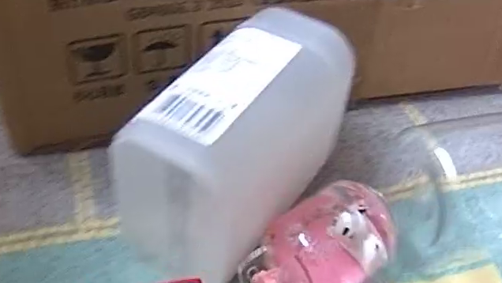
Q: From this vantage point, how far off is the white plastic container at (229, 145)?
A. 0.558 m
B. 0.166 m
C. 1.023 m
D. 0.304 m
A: B
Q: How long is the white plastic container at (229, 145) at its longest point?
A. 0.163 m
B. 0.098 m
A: B
